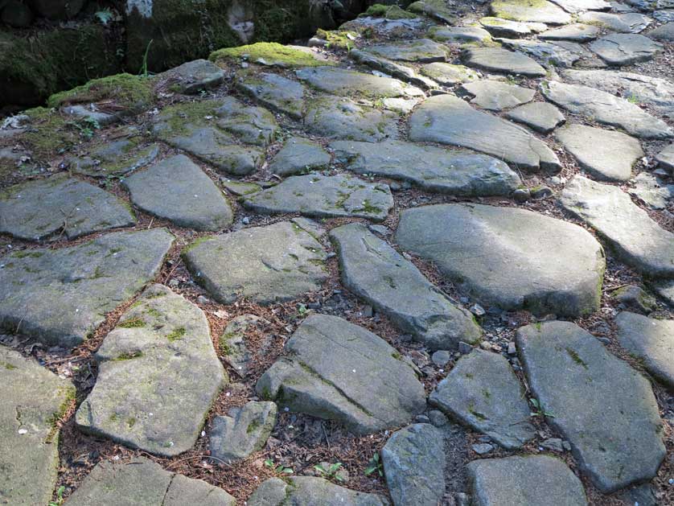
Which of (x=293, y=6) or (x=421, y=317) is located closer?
(x=421, y=317)

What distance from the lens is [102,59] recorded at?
4.00 meters

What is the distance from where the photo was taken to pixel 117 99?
299 centimetres

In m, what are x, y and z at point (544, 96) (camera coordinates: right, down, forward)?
(1.22, -0.92, 3.43)

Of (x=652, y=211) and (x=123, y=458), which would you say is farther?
(x=652, y=211)

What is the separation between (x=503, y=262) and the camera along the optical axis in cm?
205

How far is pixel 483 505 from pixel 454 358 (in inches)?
19.0

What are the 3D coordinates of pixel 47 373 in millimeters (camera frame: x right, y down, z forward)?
(-791, 330, 1596)

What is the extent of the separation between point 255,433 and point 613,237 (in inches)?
63.1

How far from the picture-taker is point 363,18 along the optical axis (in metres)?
4.45

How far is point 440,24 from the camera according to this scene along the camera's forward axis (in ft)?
14.5

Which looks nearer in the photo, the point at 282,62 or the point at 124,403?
the point at 124,403

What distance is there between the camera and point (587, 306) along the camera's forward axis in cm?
195

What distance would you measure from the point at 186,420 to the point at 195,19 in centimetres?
335

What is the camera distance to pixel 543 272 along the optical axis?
2.02 metres

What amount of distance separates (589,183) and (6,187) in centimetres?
251

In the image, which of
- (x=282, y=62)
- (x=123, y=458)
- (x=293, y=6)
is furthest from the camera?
(x=293, y=6)

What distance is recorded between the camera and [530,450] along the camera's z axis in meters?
1.49

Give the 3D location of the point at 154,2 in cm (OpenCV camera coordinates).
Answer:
(-123, -168, 391)

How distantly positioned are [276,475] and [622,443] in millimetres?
889

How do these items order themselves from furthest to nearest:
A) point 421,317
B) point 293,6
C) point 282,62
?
point 293,6
point 282,62
point 421,317

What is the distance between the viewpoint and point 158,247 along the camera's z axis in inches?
81.1

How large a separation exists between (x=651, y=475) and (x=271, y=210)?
1.53 metres
